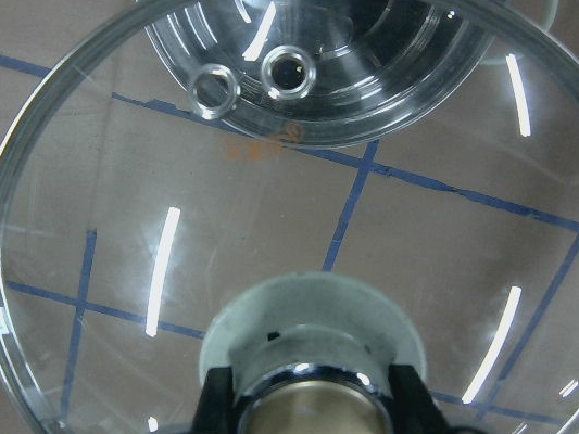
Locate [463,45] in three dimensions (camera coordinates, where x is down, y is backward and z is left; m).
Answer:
(-0.111, -0.327, -0.112)

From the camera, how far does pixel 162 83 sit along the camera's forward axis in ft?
1.467

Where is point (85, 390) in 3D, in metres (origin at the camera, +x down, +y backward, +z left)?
(0.181, -0.521, 0.213)

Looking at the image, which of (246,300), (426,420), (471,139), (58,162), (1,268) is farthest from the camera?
(471,139)

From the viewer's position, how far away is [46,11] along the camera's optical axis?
441 millimetres

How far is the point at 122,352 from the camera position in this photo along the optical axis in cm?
54.2

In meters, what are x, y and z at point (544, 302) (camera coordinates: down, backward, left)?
(0.091, -0.549, -0.272)

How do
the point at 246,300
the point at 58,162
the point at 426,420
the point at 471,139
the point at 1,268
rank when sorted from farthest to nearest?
the point at 471,139 > the point at 58,162 > the point at 1,268 > the point at 246,300 > the point at 426,420

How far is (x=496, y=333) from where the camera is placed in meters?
0.561

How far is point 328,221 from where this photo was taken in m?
0.514

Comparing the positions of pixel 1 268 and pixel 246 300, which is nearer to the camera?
pixel 246 300

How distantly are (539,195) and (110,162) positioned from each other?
1.362 ft

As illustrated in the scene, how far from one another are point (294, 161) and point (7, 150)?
0.330m

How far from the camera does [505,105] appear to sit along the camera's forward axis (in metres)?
0.467

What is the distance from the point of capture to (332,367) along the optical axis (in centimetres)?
13.6

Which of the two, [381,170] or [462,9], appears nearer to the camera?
[462,9]

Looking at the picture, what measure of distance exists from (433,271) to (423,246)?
0.031m

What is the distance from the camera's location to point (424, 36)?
13.21 inches

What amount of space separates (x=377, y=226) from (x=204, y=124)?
0.655 ft

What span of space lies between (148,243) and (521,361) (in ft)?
1.401

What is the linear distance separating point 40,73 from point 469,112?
1.310ft

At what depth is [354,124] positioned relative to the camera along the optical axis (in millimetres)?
344
